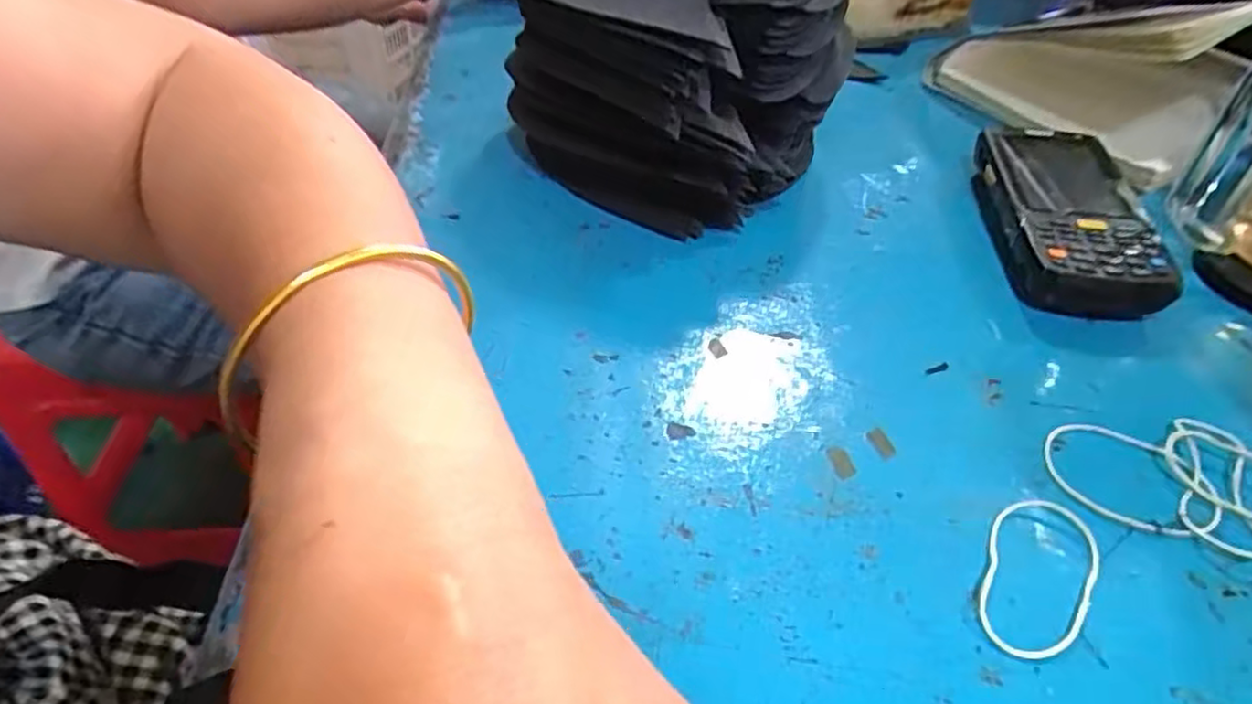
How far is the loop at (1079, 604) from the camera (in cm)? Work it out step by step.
Endpoints: (1037, 499), (1037, 661)
Actual span ≈ 5.7 cm
Span in pixels = 661 − 499 = 162 px
Focal length ≈ 690 px
Depth = focal length × actual span / span in pixels = 690 × 5.7 / 162 = 24.3 cm
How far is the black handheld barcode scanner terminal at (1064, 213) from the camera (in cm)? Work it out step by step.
Endpoints: (1001, 127), (1122, 320)
Actual span ≈ 12.6 cm
Span in pixels = √((1122 − 1001)² + (320 − 127)²) = 228 px
Depth = focal length × actual span / span in pixels = 690 × 12.6 / 228 = 38.1 cm
